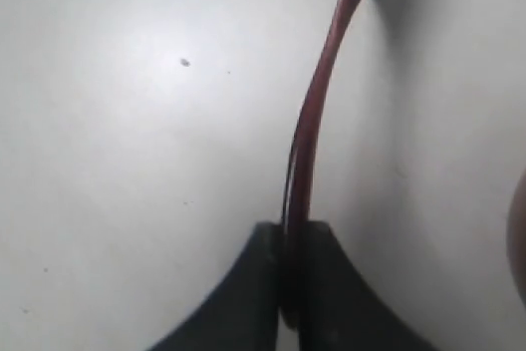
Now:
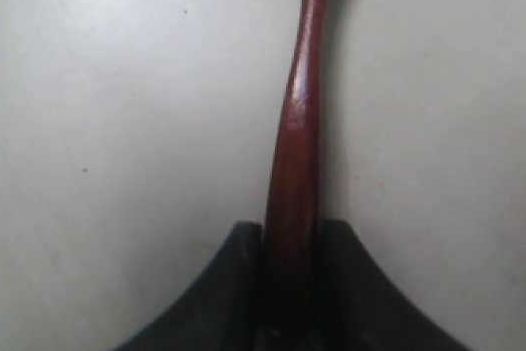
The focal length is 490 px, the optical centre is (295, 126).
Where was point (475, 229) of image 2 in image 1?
[473, 186]
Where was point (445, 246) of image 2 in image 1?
[452, 203]
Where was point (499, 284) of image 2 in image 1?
[499, 223]
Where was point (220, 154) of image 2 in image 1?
[272, 170]
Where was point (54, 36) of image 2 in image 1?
[141, 113]
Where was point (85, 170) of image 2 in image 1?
[181, 202]
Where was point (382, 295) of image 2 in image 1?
on the gripper
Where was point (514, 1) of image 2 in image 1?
[474, 2]
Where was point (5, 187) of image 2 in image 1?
[131, 226]
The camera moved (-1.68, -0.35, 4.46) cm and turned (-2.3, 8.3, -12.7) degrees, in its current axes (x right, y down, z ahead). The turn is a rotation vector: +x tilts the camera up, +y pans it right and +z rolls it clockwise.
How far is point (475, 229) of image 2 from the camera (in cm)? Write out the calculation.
In image 1: (473, 186)
Lens distortion: small
Corrected for the turn = (473, 186) rotated by (2.3, -8.3, 12.7) degrees = (382, 193)
Shift in x = 382 - 475 = -93 px
Pixels from centre = 382 - 295 = 87 px
Depth = (focal length × move right - pixels from centre × move ahead) / shift = (490 × (-1.68) - 87 × 4.46) / (-93) = (-823.2 - 388.02) / (-93) = -1211.22 / (-93) = 13.0 cm
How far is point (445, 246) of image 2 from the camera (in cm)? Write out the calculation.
In image 1: (452, 203)
Lens distortion: small
Corrected for the turn = (452, 203) rotated by (2.3, -8.3, 12.7) degrees = (359, 205)
Shift in x = 359 - 445 = -86 px
Pixels from centre = 359 - 295 = 64 px
Depth = (focal length × move right - pixels from centre × move ahead) / shift = (490 × (-1.68) - 64 × 4.46) / (-86) = (-823.2 - 285.44) / (-86) = -1108.64 / (-86) = 12.9 cm
